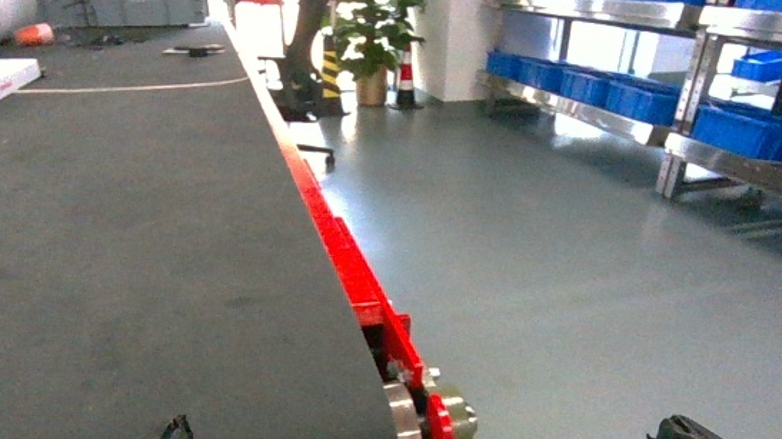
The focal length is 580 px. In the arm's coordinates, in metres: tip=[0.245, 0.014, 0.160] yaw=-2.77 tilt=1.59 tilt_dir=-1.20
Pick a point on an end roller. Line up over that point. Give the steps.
End roller: at (411, 438)
Where the gripper would land: below the image
Gap right in the image ≈ 0.023 m
Gap up in the image ≈ 0.258 m
Image right, in the arm's axes = (cos(yaw), sin(yaw)) = (cos(-2.77), sin(-2.77)) = (-0.932, -0.363)
Image up, in the arm's axes = (-sin(yaw), cos(yaw)) = (0.363, -0.932)
Move = gap right * image right + gap up * image up = 0.023 * (-0.932, -0.363) + 0.258 * (0.363, -0.932) = (0.072, -0.249) m
New position = tip + move = (0.245, 0.014) + (0.072, -0.249) = (0.317, -0.235) m
Length of the move = sqrt(0.072^2 + (-0.249)^2) = 0.259 m
Lined up before moving (within 0.02 m)? 0.259 >= 0.02, so no
